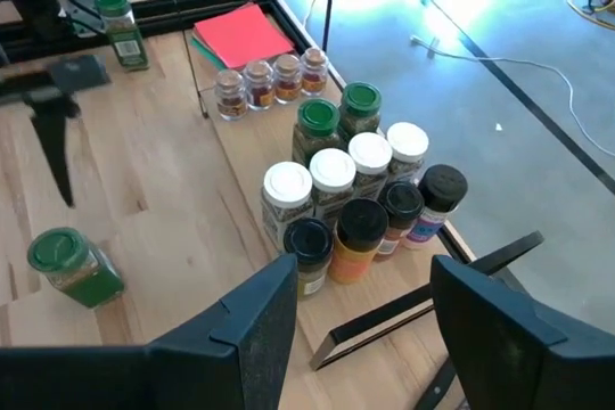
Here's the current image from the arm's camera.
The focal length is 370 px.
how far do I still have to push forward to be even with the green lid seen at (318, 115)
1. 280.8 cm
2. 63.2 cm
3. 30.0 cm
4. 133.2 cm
3
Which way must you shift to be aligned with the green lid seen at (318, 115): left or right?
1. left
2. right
1
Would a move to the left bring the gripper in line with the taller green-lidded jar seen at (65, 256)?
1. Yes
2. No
1
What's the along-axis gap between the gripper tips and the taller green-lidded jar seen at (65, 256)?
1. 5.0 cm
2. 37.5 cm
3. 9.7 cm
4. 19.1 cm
4
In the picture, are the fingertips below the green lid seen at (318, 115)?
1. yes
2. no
1
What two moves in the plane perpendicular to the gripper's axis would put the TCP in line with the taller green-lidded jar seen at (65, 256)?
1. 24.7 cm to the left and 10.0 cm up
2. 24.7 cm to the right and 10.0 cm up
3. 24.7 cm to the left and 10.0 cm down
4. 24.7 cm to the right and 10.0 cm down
3
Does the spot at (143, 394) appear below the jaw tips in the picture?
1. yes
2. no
1
